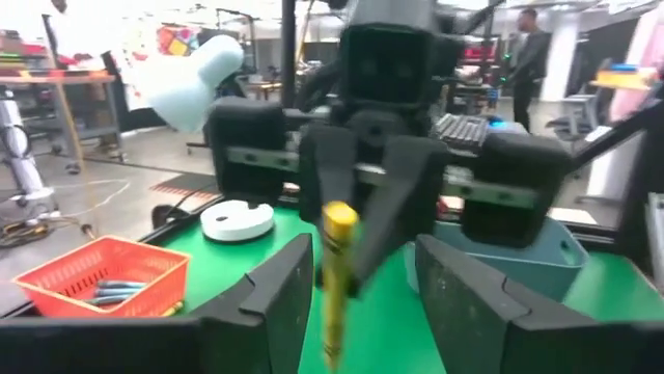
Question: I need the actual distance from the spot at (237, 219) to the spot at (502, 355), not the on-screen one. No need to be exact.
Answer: 0.6 m

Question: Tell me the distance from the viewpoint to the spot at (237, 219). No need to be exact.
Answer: 0.6 m

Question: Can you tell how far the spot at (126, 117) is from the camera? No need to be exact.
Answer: 4.9 m

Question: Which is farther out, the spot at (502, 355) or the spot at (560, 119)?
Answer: the spot at (560, 119)

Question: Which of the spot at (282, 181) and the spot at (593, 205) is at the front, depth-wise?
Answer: the spot at (282, 181)

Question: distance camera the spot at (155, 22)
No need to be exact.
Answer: 4.7 m

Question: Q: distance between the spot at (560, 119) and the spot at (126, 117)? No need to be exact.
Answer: 5.7 m

